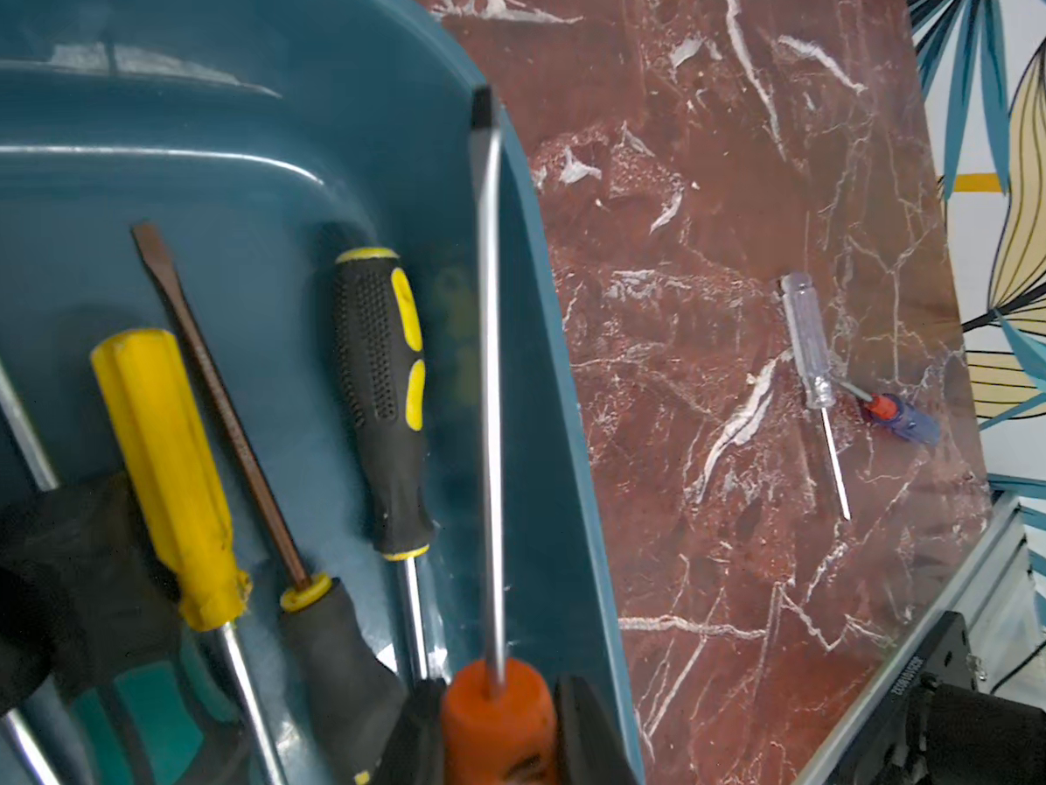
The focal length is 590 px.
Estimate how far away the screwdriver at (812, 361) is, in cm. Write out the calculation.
Actual size ≈ 14.7 cm
Edge pixels: (795, 273), (844, 518)
Size in pixels = √((844 - 795)² + (518 - 273)²) = 250 px
Distance = focal length × actual size / size in pixels = 590 × 14.7 / 250 = 34.7 cm
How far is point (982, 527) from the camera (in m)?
0.520
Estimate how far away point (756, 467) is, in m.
0.313
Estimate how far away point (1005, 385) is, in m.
0.570
